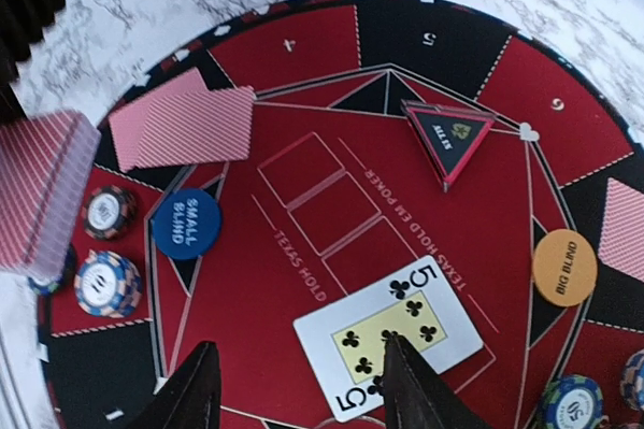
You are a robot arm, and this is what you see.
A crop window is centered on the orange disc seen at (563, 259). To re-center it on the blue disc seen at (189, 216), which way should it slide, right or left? left
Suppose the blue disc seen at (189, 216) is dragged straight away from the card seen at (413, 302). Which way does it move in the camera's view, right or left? left
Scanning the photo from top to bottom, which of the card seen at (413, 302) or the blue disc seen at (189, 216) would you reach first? the blue disc
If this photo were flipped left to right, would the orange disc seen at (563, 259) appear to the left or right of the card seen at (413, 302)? left
